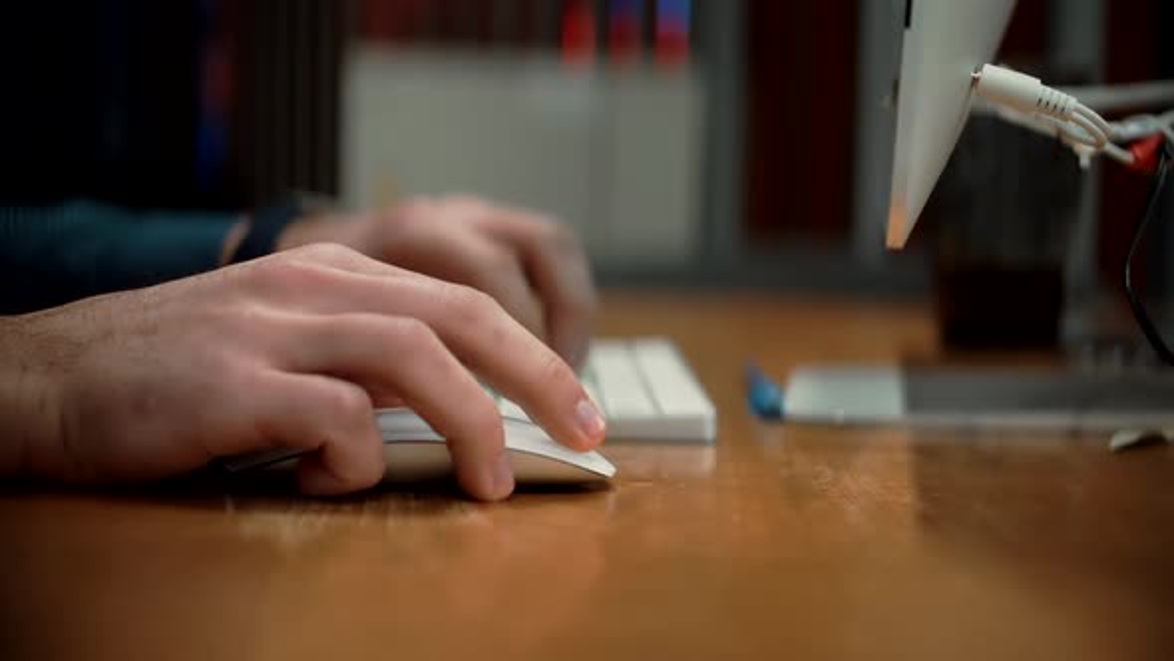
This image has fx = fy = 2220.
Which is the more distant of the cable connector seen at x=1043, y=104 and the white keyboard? white keyboard
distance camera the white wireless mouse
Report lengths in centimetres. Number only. 68.4
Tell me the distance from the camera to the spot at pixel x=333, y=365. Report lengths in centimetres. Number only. 60.4
